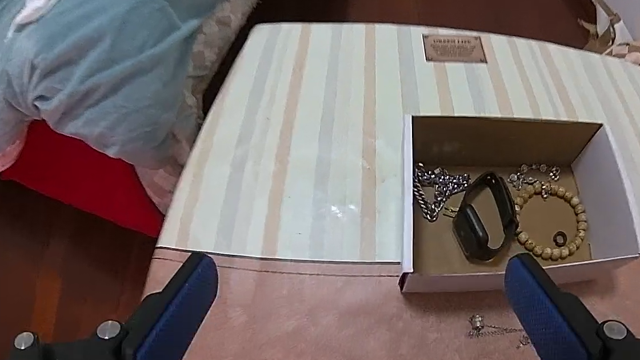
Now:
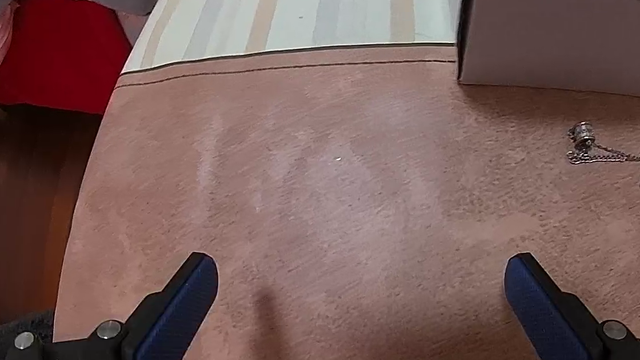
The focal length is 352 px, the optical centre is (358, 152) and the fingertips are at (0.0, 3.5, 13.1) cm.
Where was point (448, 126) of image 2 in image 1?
[393, 319]
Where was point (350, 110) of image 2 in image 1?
[332, 307]
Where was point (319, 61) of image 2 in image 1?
[312, 271]
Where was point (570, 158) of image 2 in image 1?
[468, 335]
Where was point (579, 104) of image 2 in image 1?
[479, 300]
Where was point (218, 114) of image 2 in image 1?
[246, 300]
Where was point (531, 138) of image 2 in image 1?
[443, 324]
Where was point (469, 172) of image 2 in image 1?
[404, 346]
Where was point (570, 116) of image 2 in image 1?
[472, 308]
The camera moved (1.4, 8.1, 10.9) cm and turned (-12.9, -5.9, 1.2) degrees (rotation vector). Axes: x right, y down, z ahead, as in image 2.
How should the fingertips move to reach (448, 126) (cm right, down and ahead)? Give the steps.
Same point in image 1: (393, 319)
Lens distortion: too large to triangulate
Depth ≈ 15.4 cm
Right of the camera = (x - centre x) × depth / focal length = (448 - 358) × 15.4 / 352 = 3.9 cm
Down from the camera = (y - centre y) × depth / focal length = (126 - 152) × 15.4 / 352 = -1.1 cm
From the fingertips = (right, down, depth) - fingertips = (3.9, -1.1, 15.4) - (0.0, 3.5, 13.1) = (3.9, -4.6, 2.3) cm
Between the fingers? no
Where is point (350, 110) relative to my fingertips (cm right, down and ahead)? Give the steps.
Same point in image 1: (332, 307)
Lens distortion: too large to triangulate
Depth ≈ 16.4 cm
Right of the camera = (x - centre x) × depth / focal length = (350 - 358) × 16.4 / 352 = -0.4 cm
Down from the camera = (y - centre y) × depth / focal length = (110 - 152) × 16.4 / 352 = -2.0 cm
From the fingertips = (right, down, depth) - fingertips = (-0.4, -2.0, 16.4) - (0.0, 3.5, 13.1) = (-0.4, -5.5, 3.3) cm
Between the fingers? no
